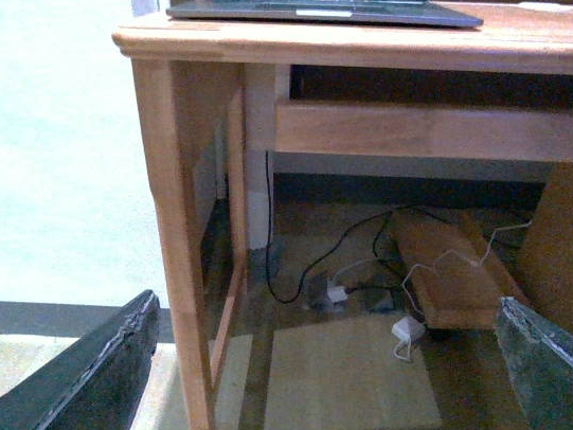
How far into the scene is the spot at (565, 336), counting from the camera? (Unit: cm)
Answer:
8.2
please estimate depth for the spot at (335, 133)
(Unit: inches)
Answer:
15.9
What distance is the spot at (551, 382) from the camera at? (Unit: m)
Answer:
0.081
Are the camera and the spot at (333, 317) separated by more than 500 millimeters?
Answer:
Yes
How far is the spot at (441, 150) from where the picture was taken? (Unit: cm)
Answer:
40.3
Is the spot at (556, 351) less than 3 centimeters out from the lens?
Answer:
No
